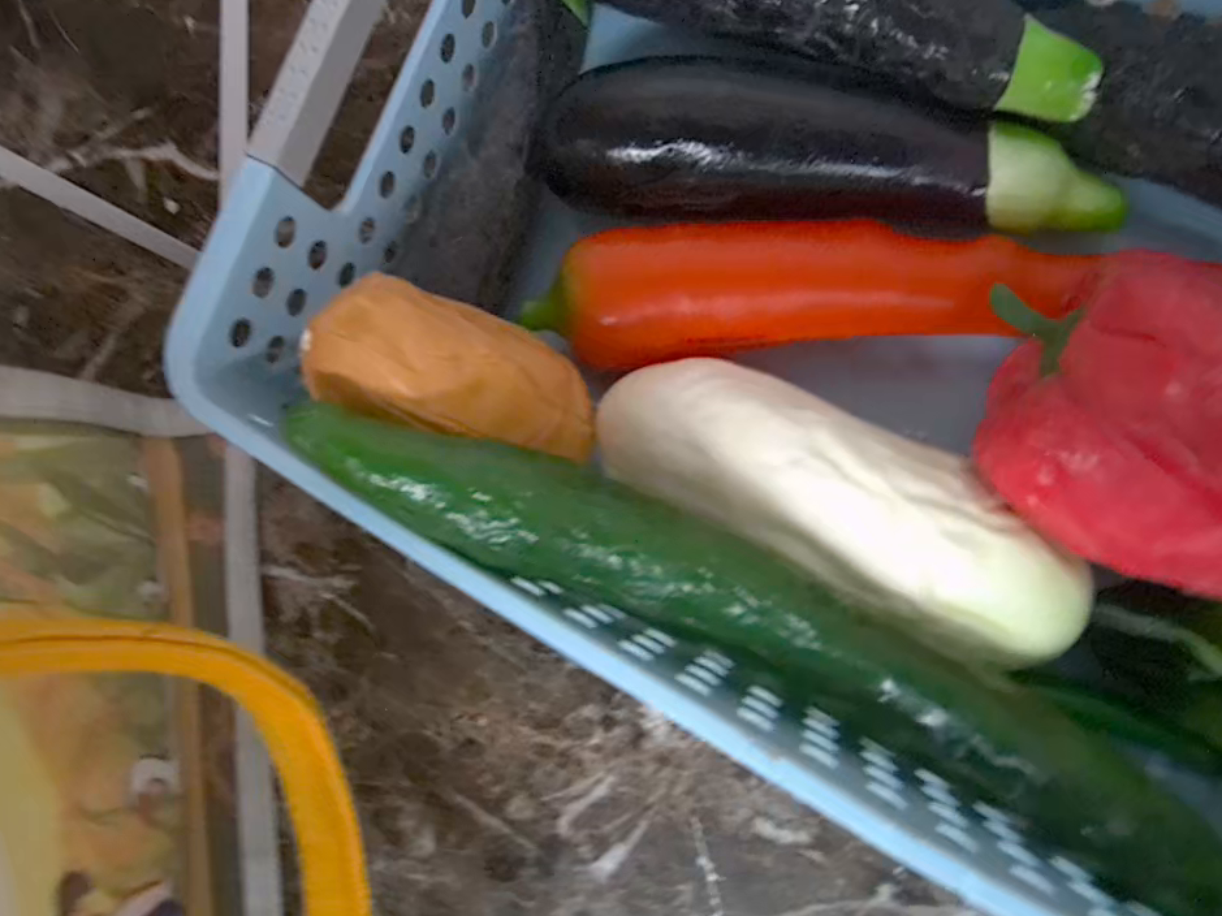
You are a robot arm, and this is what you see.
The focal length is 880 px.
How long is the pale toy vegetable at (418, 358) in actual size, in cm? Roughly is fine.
8 cm

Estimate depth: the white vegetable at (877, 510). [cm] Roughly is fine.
21 cm

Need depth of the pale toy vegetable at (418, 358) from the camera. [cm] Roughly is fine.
22 cm

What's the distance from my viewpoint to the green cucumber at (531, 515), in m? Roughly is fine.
0.20 m

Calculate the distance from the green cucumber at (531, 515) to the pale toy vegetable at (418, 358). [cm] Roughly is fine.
5 cm

